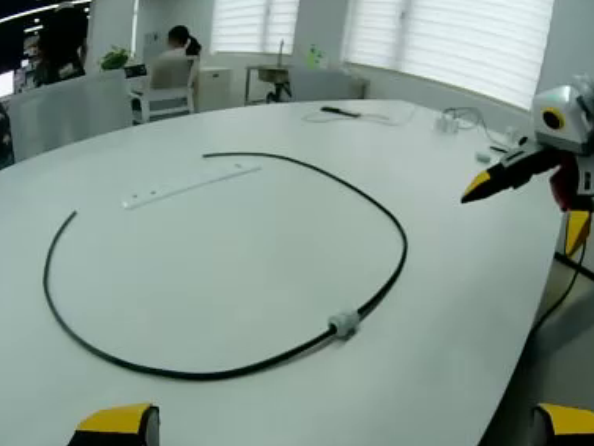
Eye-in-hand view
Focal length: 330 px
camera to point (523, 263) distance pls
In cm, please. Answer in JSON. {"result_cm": 45.4}
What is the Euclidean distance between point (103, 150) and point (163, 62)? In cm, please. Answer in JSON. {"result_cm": 228.5}
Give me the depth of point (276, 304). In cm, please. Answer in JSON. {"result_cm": 35.5}
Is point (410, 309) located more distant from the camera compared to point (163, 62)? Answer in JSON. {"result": false}
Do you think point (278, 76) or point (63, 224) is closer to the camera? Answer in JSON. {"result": "point (63, 224)"}
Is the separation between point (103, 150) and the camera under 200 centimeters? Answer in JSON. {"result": true}
